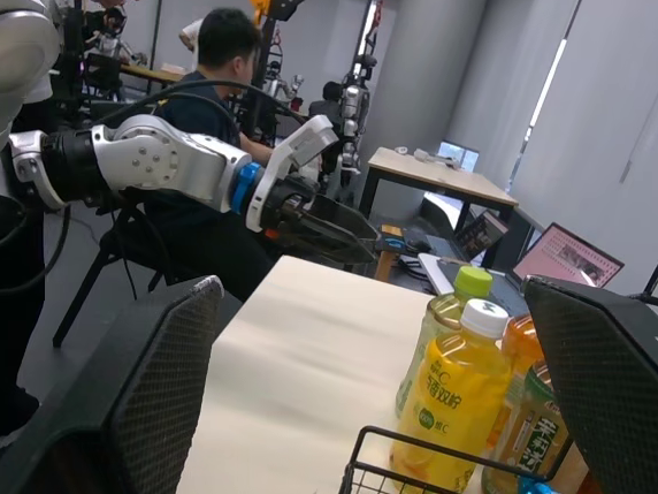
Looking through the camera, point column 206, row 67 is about 126.0 centimetres away.
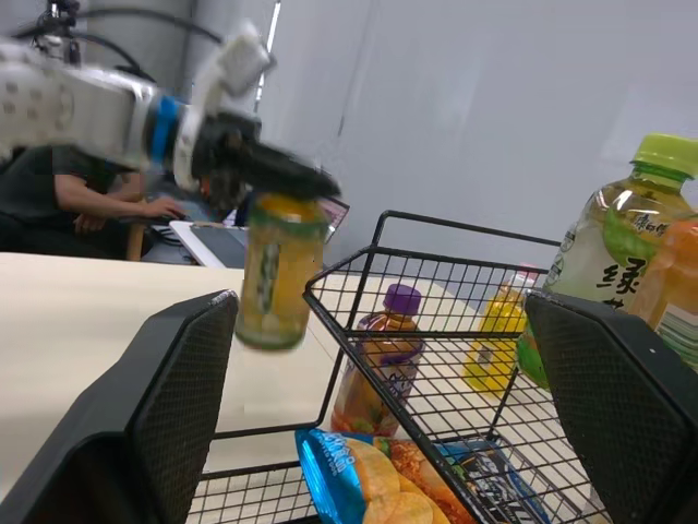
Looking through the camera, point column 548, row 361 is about 9.5 centimetres away.
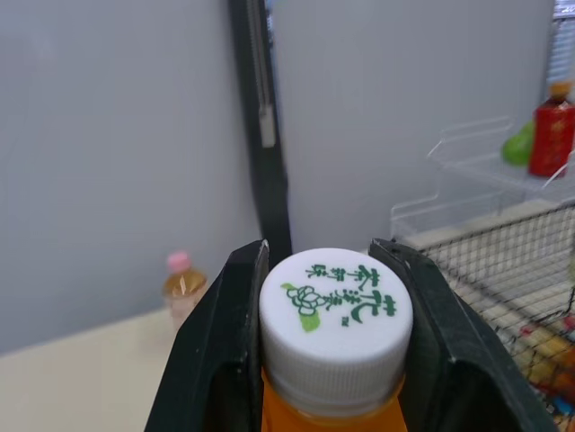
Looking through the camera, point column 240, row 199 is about 68.4 centimetres away.
